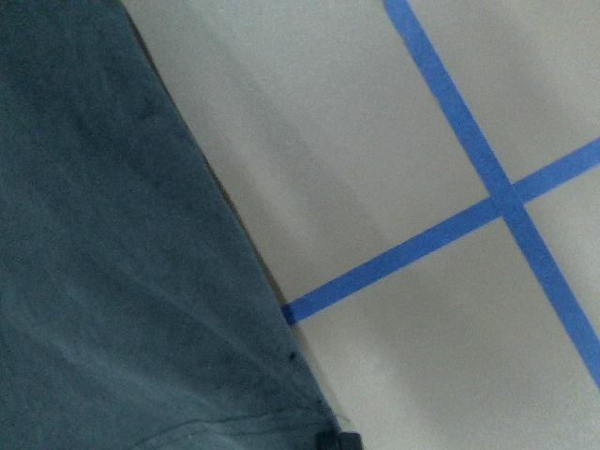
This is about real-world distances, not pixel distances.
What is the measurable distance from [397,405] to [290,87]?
156mm

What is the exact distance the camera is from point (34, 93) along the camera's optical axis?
0.682 feet

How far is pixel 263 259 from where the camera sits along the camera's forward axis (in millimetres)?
208

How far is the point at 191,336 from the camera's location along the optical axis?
19.9 centimetres

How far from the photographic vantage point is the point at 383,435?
0.20 metres

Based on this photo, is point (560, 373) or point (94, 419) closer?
point (560, 373)

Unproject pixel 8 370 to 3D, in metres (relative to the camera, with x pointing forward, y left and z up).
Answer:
(0.215, 0.146, -0.073)

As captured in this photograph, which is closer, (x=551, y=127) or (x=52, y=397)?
(x=551, y=127)

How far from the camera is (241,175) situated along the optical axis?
0.682 ft

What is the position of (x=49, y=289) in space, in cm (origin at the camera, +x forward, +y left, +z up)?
(20.9, 12.2, -3.2)

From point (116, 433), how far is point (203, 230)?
11.0 cm

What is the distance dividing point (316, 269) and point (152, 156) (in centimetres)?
9.3

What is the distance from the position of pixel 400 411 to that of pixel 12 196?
21.2 cm

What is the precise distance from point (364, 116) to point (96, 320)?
15.7cm

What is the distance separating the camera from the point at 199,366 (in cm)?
19.7

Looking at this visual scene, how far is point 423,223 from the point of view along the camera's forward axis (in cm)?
19.6

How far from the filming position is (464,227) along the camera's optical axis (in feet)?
0.63

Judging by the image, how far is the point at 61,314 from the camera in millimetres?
208

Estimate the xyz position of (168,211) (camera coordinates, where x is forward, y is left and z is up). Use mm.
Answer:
(201, 62, 6)

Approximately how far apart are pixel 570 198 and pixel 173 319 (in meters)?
0.18
